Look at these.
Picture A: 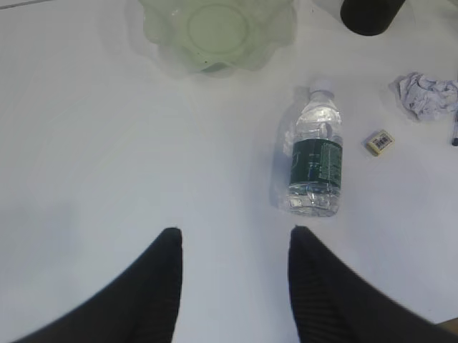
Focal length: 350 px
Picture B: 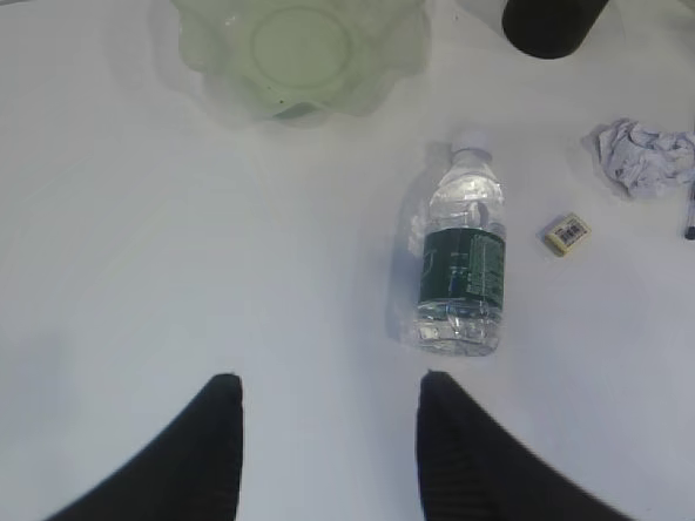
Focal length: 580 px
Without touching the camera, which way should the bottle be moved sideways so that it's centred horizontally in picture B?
left
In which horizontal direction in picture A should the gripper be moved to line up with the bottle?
right
